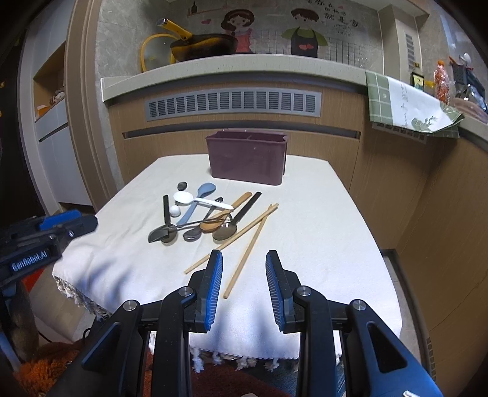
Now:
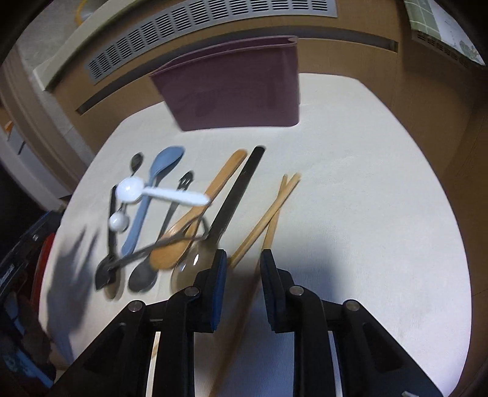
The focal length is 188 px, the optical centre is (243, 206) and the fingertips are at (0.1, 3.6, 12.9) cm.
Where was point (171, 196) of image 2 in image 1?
[213, 203]
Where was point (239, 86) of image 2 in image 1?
[253, 159]
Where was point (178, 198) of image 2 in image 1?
[217, 205]
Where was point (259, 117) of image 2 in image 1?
[260, 178]
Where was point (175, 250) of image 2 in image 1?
[213, 225]
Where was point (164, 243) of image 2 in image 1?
[208, 221]
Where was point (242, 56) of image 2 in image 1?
[256, 143]
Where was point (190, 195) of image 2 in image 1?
[224, 204]
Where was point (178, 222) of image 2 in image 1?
[216, 214]
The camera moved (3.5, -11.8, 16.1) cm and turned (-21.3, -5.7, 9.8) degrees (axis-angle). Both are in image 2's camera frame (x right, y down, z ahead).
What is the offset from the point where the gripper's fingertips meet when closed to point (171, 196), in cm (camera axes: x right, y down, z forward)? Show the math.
In image 1: (213, 203)
Lens distortion: small
With the camera's turn undone = (213, 203) rotated by (21.3, 5.7, -9.8) degrees = (224, 134)
Shift in y = 134 - 196 = -62 px
Pixels from centre = 134 - 206 = -72 px
Depth = (focal length * move down - pixels from centre * move ahead) / shift = (188 * (-11.8) - (-72) * 16.1) / (-62) = (-2218.4 - (-1159.2)) / (-62) = -1059.2 / (-62) = 17.1 cm
Right of the camera: about -6.8 cm
Down from the camera: about -1.0 cm
From the fingertips = (right, down, depth) - fingertips = (-6.8, -1.0, 17.1) - (0.1, 3.6, 12.9) = (-6.9, -4.6, 4.2) cm
Would closing now pinch that exact spot? no
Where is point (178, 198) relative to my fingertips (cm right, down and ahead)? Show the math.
In image 1: (217, 205)
Lens distortion: small
With the camera's turn undone = (217, 205) rotated by (21.3, 5.7, -9.8) degrees = (229, 135)
Shift in y = 135 - 198 = -63 px
Pixels from centre = 135 - 206 = -71 px
Depth = (focal length * move down - pixels from centre * move ahead) / shift = (188 * (-11.8) - (-71) * 16.1) / (-63) = (-2218.4 - (-1143.1)) / (-63) = -1075.3 / (-63) = 17.1 cm
Right of the camera: about -6.1 cm
Down from the camera: about -0.8 cm
From the fingertips = (right, down, depth) - fingertips = (-6.1, -0.8, 17.1) - (0.1, 3.6, 12.9) = (-6.2, -4.4, 4.2) cm
Would closing now pinch that exact spot? no
